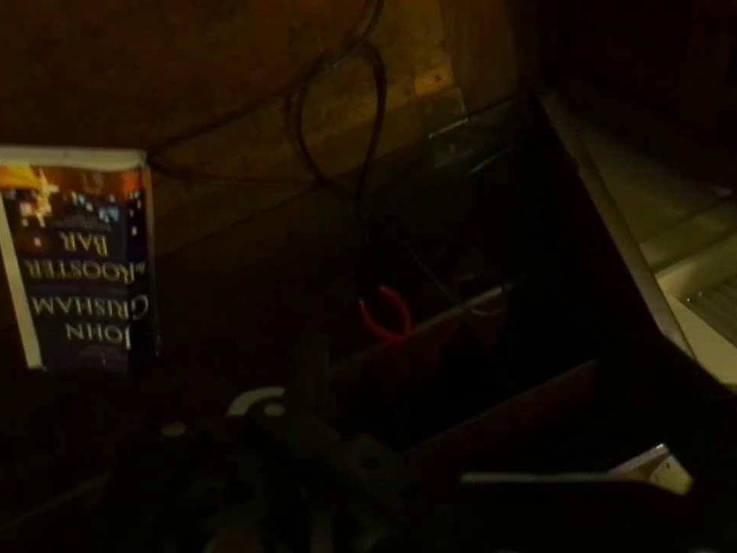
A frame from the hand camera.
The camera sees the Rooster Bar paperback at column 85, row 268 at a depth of 0.466 metres.
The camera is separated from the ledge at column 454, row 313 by 0.661 metres.
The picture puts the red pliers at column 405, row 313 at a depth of 0.632 metres.
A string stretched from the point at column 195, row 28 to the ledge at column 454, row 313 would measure 0.402 metres.
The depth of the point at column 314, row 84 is 0.477 metres.
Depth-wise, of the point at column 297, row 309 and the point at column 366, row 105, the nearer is the point at column 366, row 105.
